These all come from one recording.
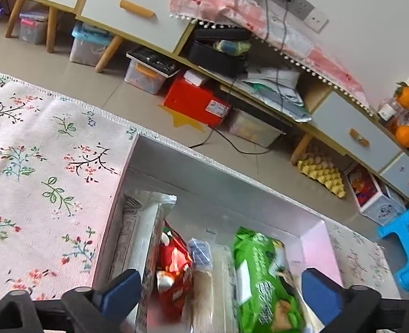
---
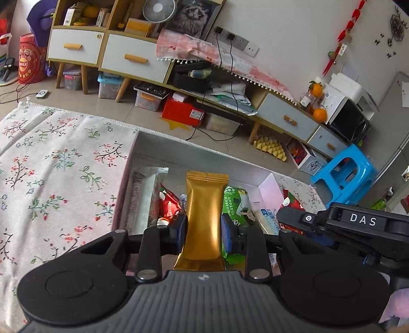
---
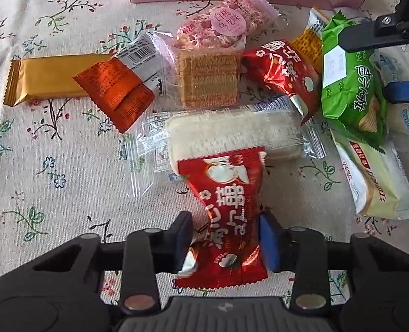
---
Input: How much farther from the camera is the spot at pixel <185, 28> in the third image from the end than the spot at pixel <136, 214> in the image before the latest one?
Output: 72.0 centimetres
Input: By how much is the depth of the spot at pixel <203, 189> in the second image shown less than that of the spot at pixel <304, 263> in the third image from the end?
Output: 18.8 centimetres
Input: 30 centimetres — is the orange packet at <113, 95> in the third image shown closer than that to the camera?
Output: yep
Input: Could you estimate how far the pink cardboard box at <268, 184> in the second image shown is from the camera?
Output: 34.3 centimetres
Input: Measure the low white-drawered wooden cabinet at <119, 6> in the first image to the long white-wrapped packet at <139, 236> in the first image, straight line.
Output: 89.2 centimetres
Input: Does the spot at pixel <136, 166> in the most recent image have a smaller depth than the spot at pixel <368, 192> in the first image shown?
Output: yep
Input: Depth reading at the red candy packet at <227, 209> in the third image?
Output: 14.0 centimetres
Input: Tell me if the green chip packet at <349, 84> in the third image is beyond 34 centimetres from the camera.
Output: nope
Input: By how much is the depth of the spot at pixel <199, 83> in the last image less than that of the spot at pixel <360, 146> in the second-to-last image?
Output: 104.7 centimetres
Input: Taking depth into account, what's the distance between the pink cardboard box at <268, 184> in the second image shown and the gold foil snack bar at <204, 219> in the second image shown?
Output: 23.8 centimetres
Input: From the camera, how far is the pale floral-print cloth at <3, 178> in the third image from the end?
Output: 21.8 centimetres
